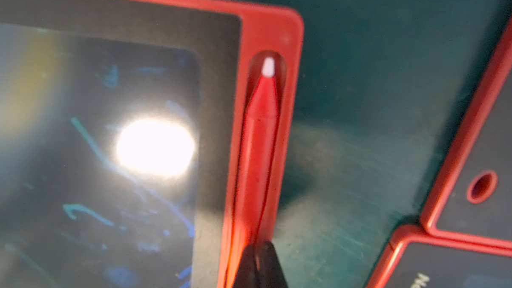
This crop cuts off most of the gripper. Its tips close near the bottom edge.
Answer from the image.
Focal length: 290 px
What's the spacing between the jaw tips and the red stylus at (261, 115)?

5.2 cm

